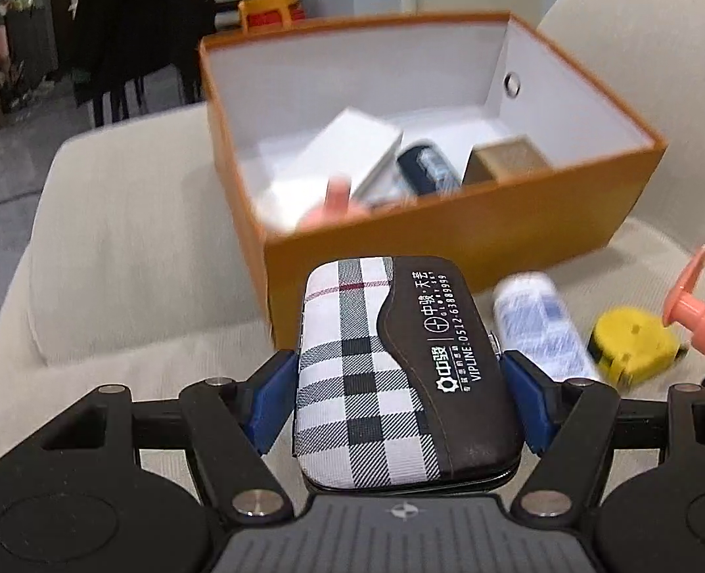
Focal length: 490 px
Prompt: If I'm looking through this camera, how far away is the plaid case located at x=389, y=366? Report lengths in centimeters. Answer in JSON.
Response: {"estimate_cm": 12.7}

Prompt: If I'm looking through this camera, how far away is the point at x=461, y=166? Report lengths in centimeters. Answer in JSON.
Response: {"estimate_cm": 42.5}

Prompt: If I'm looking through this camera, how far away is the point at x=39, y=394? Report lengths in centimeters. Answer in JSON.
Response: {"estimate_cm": 28.5}

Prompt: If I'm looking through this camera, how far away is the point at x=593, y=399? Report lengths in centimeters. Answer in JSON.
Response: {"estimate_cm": 8.7}

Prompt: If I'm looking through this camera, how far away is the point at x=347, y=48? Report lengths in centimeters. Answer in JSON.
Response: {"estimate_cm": 37.5}

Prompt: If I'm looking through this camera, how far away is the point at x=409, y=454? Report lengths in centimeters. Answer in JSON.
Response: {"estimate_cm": 10.8}

